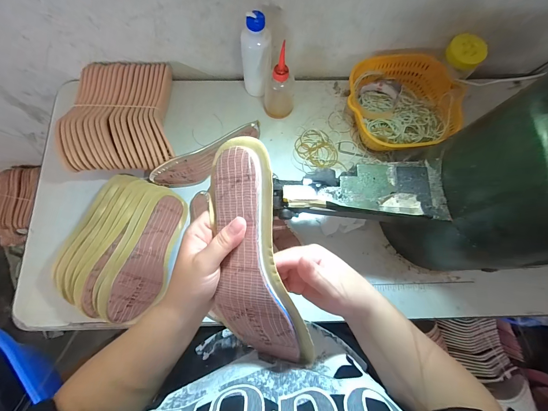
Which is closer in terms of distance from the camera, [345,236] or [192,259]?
[192,259]

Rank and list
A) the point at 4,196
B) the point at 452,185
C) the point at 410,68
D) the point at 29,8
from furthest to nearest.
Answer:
the point at 4,196
the point at 410,68
the point at 29,8
the point at 452,185

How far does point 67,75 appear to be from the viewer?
56.6 centimetres

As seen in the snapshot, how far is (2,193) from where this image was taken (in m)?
0.990

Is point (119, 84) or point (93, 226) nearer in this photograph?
point (93, 226)

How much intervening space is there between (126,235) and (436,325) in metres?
1.015

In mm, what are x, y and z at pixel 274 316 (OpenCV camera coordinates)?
(1, 104, 246)

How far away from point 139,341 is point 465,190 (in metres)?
0.417

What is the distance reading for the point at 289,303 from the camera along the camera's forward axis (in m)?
0.243

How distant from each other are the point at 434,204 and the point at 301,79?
41.1cm

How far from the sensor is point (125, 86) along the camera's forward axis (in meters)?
0.533

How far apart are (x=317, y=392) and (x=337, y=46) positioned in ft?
1.894

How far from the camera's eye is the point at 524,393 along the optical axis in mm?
831

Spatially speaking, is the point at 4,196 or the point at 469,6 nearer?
the point at 469,6

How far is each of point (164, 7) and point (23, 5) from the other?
0.740ft

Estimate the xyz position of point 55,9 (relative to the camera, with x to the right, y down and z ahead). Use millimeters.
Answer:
(-366, -329, 437)

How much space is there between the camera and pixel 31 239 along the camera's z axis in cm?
51.7

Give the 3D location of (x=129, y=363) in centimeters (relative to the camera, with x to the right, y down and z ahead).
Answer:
(-15.5, 17.0, 28.0)

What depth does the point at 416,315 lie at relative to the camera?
1.604 ft

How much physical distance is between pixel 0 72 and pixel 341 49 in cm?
72.5

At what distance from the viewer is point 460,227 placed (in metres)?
0.338

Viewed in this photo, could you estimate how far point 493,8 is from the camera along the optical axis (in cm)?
46.1

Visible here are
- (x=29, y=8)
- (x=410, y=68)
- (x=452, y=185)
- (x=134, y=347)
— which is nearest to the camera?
(x=134, y=347)
